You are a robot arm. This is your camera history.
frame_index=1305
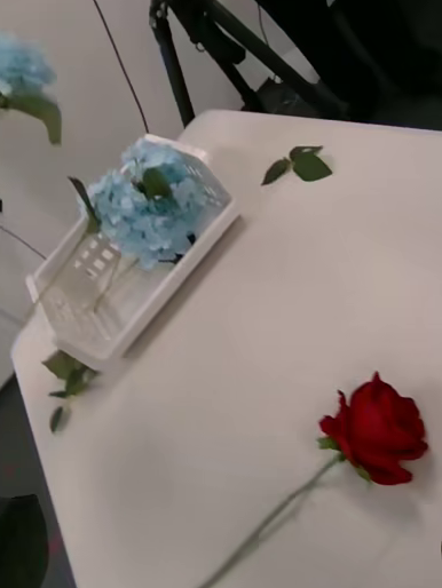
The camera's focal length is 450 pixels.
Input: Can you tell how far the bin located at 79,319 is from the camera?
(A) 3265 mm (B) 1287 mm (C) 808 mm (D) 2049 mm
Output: C
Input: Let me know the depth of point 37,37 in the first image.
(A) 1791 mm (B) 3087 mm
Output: A
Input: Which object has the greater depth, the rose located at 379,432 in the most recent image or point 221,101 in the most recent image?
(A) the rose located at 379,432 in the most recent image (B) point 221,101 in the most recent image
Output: B
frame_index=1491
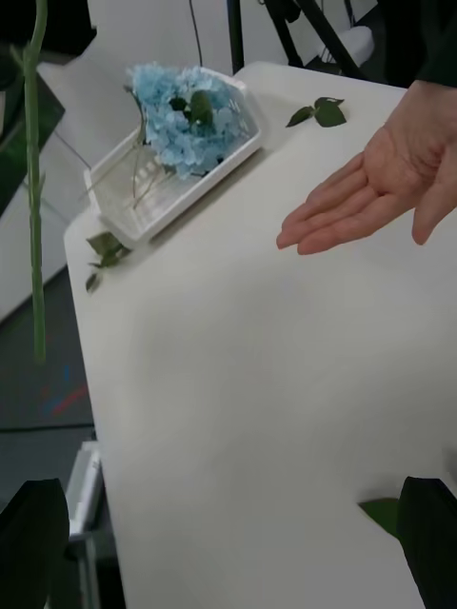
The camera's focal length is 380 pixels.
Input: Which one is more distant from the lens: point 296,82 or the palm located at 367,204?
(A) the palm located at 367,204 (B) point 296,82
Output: B
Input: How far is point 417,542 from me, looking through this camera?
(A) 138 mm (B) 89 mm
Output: B
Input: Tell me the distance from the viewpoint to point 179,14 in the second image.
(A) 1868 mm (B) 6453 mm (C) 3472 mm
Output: A
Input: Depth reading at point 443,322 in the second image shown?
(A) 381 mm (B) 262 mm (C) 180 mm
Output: A
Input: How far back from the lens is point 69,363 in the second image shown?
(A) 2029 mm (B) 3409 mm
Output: A
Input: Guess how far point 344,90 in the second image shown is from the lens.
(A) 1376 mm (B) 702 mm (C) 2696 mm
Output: B
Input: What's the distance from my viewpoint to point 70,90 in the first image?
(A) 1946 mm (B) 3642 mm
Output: A
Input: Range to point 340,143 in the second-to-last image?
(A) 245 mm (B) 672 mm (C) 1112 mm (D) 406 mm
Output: B
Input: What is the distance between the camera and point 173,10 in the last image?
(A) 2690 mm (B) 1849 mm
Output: B
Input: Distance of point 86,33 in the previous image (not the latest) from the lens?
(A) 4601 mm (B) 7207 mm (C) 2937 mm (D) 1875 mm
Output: D
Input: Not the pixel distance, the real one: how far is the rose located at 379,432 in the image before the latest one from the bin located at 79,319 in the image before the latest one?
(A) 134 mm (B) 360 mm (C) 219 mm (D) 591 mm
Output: D
